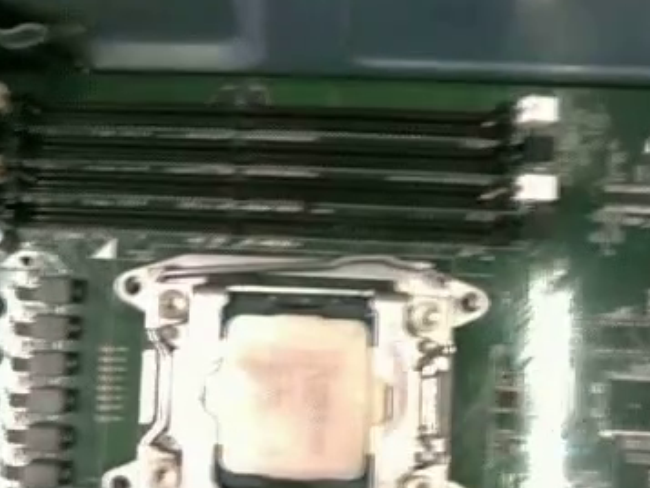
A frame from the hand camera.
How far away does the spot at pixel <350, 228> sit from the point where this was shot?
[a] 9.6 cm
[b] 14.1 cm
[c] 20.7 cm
[c] 20.7 cm
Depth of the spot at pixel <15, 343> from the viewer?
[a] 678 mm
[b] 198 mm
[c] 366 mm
[b] 198 mm
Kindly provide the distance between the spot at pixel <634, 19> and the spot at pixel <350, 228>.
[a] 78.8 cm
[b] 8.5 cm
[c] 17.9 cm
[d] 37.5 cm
[b] 8.5 cm
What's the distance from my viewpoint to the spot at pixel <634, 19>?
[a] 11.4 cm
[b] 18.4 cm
[b] 18.4 cm
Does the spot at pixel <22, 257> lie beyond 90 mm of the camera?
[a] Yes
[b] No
[a] Yes
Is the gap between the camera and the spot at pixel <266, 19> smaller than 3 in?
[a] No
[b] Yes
[a] No
